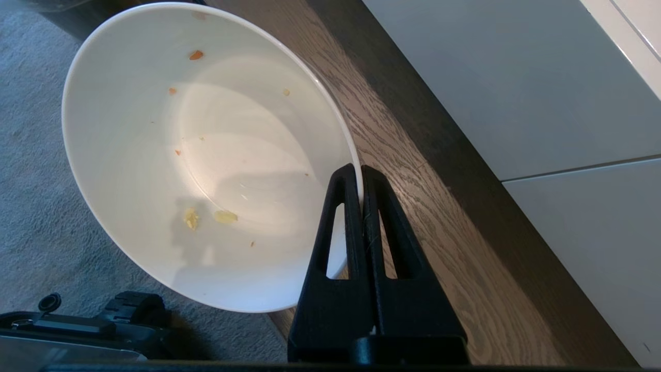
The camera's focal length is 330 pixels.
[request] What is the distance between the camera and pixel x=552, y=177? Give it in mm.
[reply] about 431 mm
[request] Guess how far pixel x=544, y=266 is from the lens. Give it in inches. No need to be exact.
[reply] about 26 in
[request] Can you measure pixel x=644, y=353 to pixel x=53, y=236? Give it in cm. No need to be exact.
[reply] about 105 cm
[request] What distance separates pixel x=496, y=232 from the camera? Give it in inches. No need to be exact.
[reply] about 26 in
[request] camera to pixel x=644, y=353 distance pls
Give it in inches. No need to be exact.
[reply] about 20 in
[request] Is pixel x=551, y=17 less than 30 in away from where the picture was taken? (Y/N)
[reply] Y
